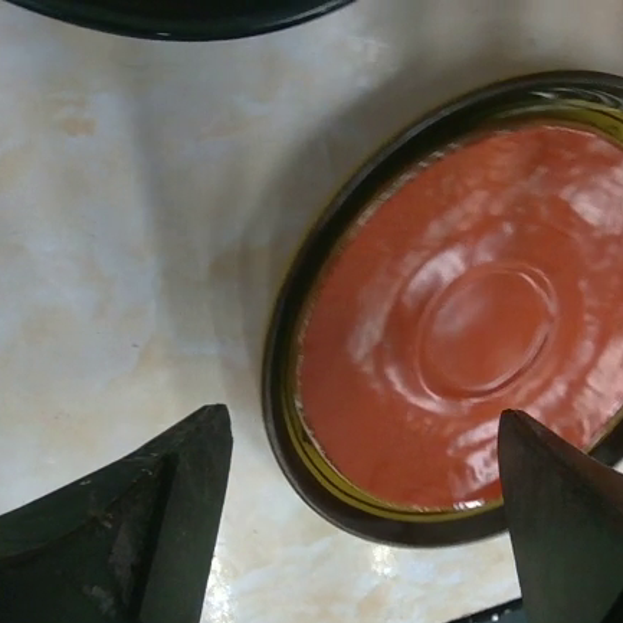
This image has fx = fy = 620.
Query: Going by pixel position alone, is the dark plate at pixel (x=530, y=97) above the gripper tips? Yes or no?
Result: Yes
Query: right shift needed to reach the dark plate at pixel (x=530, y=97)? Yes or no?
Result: Yes
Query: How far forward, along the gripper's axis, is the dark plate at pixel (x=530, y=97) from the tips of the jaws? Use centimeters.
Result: 5.2 cm
